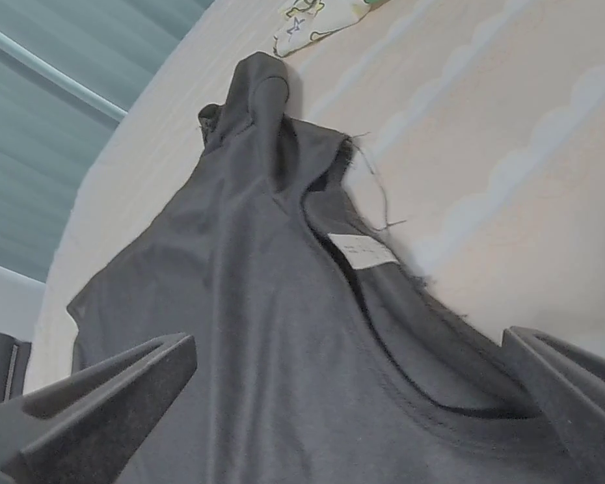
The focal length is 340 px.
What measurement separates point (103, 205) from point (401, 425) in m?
0.82

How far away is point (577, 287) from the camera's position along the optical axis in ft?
0.33

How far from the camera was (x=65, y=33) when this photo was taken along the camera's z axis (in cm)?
113.0

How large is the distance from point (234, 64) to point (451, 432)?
0.50 m

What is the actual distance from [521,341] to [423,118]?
0.14m

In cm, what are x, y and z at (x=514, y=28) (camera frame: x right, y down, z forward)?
(12.0, -11.6, 14.3)

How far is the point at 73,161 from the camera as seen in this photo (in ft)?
5.32

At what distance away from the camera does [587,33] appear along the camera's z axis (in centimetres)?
11.1

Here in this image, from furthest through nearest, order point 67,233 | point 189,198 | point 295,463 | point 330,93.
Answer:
point 67,233 → point 189,198 → point 330,93 → point 295,463

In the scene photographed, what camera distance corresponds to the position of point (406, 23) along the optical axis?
0.21 metres

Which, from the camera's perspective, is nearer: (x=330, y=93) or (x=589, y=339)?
(x=589, y=339)

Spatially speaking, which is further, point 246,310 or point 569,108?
point 246,310

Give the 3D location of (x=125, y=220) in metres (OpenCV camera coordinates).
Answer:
(-0.300, -0.026, 0.545)

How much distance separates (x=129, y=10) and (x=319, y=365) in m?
1.60

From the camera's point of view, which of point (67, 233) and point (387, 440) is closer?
point (387, 440)

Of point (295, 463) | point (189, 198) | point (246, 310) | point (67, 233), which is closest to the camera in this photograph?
point (295, 463)

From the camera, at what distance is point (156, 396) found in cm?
8.1

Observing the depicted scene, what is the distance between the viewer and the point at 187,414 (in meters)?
0.24

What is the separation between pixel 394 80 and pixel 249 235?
0.15 m

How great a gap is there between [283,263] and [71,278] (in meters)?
0.77

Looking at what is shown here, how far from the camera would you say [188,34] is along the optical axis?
943 mm

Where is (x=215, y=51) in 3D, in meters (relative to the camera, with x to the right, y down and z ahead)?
(-0.174, -0.352, 0.569)

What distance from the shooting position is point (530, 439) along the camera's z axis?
0.10 m
